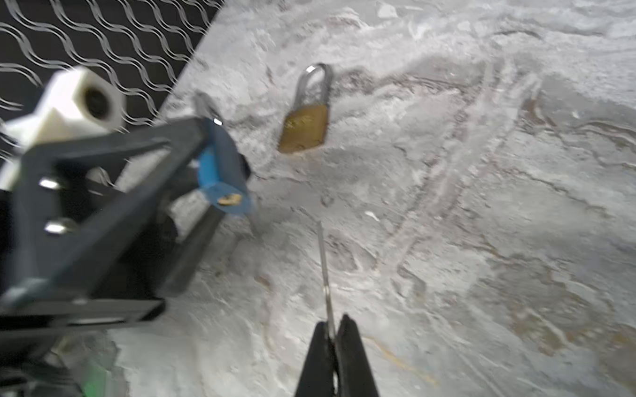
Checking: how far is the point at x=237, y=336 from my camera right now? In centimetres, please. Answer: 29.6 centimetres
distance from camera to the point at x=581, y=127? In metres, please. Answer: 0.197 metres
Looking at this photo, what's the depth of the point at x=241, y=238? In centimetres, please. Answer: 34.3 centimetres
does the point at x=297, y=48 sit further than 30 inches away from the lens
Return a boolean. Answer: false
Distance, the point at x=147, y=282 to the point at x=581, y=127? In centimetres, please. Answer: 27.9 centimetres
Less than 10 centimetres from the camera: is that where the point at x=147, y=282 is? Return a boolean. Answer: false
